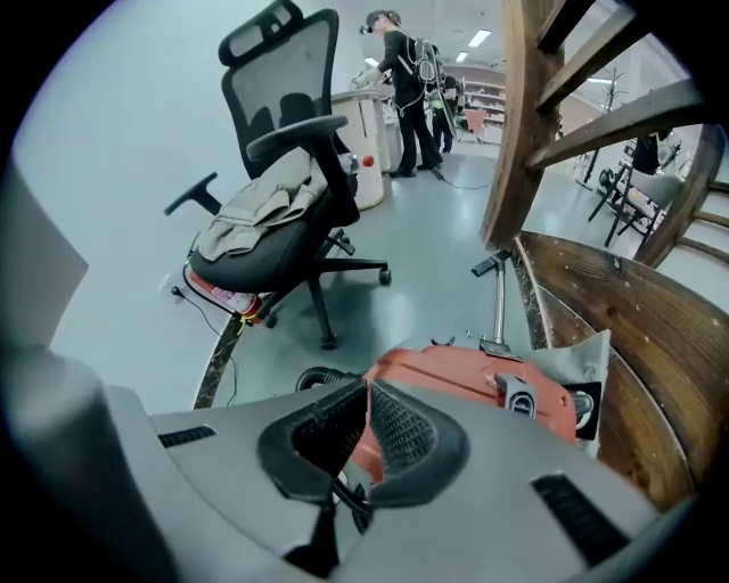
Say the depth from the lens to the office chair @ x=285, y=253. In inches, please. 12.3
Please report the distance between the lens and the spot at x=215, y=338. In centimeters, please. 66.5
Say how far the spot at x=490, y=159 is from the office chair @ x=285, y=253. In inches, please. 109.0
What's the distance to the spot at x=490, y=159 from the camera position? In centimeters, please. 163.5
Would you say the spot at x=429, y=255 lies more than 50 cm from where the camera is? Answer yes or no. yes
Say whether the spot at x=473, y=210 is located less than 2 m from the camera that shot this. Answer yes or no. yes
